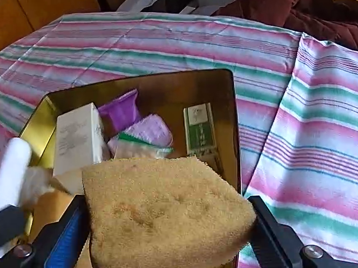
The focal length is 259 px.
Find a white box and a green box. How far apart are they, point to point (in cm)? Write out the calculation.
White box: at (79, 141), depth ≈ 27.0 cm
Green box: at (198, 129), depth ≈ 26.4 cm
Offset in the image plane ≈ 12.9 cm
Depth offset = 27.0 - 26.4 = 0.6 cm
Distance = sqrt(offset in the image plane^2 + depth offset^2) = sqrt(12.9^2 + 0.6^2) = 12.9 cm
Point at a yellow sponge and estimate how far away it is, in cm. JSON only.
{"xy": [164, 221], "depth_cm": 9.0}
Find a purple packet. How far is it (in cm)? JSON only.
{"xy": [121, 108], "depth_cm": 31.4}
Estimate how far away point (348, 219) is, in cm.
18.9
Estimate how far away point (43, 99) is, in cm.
35.7
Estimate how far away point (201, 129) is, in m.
0.263
